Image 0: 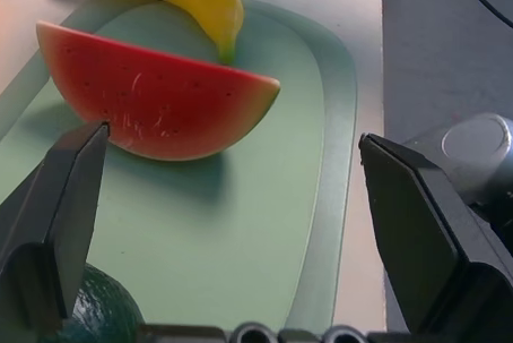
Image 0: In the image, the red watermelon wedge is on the left.
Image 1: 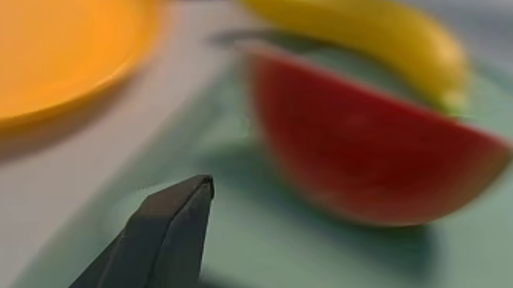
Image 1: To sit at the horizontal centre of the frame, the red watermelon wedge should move left.
